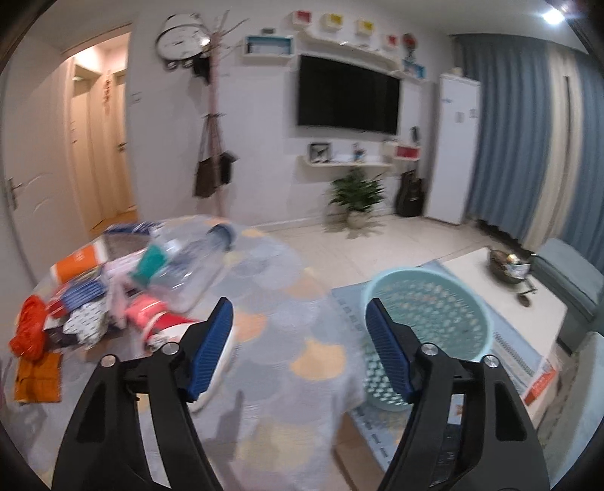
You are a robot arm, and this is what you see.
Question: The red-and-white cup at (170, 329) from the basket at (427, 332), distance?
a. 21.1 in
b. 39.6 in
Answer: a

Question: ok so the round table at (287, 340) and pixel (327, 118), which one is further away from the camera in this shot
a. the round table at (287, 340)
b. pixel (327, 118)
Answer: b

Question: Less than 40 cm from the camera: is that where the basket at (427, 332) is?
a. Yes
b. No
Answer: b

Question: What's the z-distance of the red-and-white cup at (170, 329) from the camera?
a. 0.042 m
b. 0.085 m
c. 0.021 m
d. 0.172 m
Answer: d

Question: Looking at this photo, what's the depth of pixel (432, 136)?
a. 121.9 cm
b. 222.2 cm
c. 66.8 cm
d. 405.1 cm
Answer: b

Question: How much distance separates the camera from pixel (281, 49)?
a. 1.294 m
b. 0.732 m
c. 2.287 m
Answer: a

